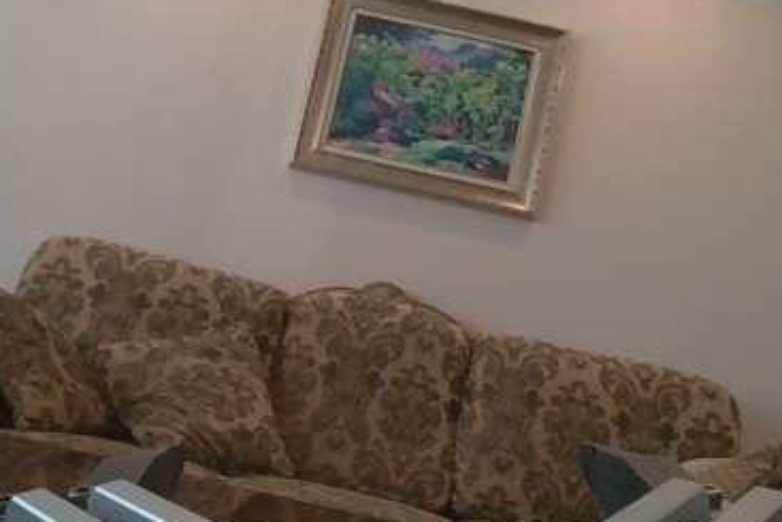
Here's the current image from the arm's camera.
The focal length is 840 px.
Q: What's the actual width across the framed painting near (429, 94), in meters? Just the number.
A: 0.771
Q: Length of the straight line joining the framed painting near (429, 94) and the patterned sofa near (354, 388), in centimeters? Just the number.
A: 99.9
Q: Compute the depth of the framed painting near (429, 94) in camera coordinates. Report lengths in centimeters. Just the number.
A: 262.7
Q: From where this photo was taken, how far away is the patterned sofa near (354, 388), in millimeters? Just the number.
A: 2186
